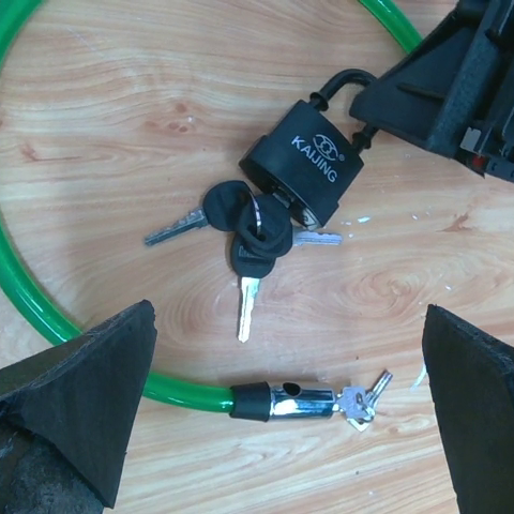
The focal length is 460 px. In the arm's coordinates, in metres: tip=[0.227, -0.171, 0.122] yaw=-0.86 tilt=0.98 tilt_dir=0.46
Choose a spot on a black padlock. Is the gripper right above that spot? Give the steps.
Black padlock: at (301, 163)
Where the gripper would land: (215, 301)
Offset right in the picture ≈ 0.036 m
Offset up in the picture ≈ 0.073 m
Picture right, in the arm's axes = (cos(yaw), sin(yaw)) = (cos(-0.86), sin(-0.86)) = (0.652, -0.758)
Picture up, in the arm's axes = (-sin(yaw), cos(yaw)) = (0.758, 0.652)
Move = offset right × picture right + offset up × picture up = 0.036 × (0.652, -0.758) + 0.073 × (0.758, 0.652) = (0.079, 0.020) m
Target = tip + move = (0.227, -0.171) + (0.079, 0.020) = (0.306, -0.151) m
Length of the move = √(0.079² + 0.020²) = 0.081 m
Lined up (within 0.02 m)? 0.081 ≥ 0.02, so no
